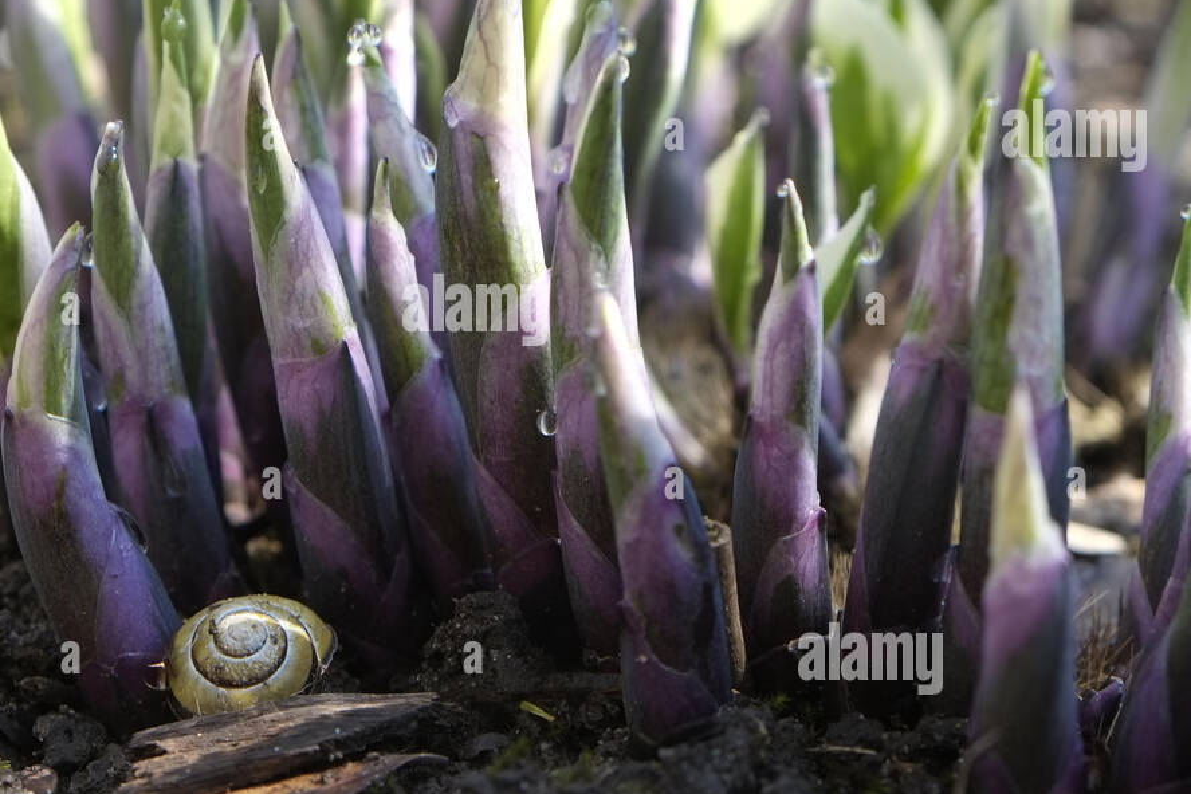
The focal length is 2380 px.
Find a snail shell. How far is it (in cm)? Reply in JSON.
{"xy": [247, 652], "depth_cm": 30.1}
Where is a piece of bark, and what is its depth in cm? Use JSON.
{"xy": [263, 745], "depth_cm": 29.3}
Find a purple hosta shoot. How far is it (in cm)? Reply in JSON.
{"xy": [508, 270], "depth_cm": 29.3}
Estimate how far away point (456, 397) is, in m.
0.311
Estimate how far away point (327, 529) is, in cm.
30.7
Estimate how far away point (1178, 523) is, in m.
0.295
